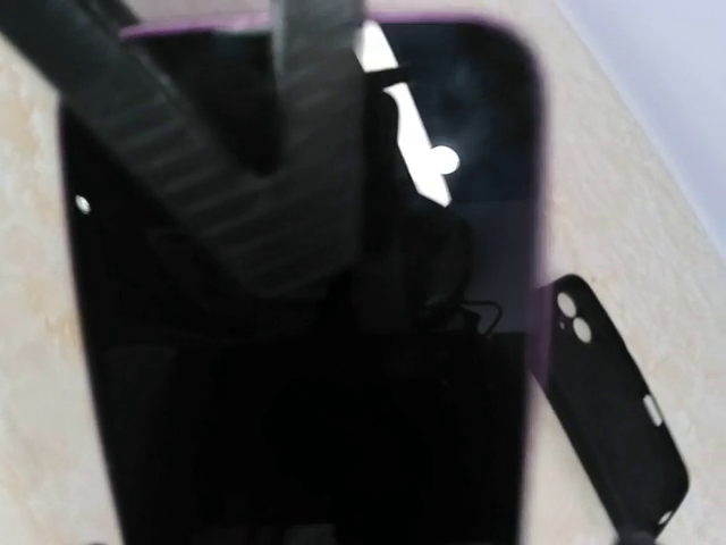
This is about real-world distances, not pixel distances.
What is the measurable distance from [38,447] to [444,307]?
0.519ft

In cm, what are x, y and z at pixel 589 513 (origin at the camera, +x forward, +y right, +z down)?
(27.4, 12.0, 12.4)

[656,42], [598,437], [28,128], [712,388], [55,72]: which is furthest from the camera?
[656,42]

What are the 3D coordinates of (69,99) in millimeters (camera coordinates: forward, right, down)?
(63, -34, -21)

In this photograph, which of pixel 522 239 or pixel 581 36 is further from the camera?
pixel 581 36

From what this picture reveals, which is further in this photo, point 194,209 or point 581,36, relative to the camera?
point 581,36

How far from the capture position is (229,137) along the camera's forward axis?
7.2 cm

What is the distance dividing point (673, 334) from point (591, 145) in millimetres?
162

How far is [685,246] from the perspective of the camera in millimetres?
455

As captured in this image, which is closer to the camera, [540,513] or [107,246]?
[107,246]

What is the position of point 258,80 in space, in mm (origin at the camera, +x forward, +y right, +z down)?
(70, -12, -24)

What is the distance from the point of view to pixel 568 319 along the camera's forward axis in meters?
0.325

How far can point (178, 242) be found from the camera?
0.076 meters

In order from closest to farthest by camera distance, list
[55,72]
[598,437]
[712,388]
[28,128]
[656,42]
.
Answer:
[55,72] < [28,128] < [598,437] < [712,388] < [656,42]

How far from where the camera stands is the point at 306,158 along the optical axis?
0.070 meters

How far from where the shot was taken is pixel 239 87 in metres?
0.071

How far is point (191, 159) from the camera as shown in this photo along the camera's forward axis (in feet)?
0.223

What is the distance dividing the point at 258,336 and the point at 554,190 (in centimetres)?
34.5

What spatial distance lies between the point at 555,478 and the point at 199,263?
25.3cm

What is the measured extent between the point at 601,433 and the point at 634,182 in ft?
0.820

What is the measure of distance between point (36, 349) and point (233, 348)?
0.142 meters

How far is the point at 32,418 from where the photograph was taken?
175 mm

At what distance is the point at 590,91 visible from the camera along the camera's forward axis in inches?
19.30
